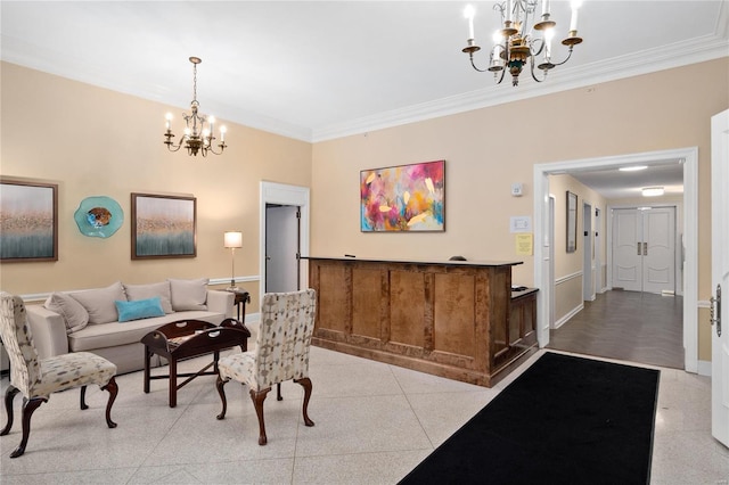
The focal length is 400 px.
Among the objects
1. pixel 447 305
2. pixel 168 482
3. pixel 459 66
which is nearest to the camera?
pixel 168 482

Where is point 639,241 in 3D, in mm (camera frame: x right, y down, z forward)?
(7297, -15, 10656)

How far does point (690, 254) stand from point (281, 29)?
4.50 m

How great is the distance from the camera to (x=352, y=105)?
5.88m

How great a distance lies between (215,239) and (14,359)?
3284mm

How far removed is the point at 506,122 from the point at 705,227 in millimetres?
2380

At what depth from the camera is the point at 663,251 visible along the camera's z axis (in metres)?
10.3

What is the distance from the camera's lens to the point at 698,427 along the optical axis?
285cm

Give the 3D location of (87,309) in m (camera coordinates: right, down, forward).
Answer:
(-2.83, 0.68, 4.10)

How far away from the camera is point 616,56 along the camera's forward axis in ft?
13.9

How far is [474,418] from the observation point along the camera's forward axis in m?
3.01

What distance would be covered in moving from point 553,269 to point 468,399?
3.29 m

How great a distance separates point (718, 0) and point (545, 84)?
1.69m

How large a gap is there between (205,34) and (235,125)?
2.23m

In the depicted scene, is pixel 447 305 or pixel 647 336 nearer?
pixel 447 305

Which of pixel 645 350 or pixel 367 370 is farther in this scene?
pixel 645 350

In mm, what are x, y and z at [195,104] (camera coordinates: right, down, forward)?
(-2056, -1682, 4883)

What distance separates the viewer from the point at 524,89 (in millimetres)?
4930

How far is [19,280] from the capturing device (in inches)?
159

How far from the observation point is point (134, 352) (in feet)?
13.1

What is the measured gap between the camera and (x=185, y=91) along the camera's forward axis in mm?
5277

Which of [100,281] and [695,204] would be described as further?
[100,281]

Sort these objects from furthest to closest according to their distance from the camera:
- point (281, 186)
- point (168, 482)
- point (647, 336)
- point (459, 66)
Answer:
point (281, 186) → point (647, 336) → point (459, 66) → point (168, 482)
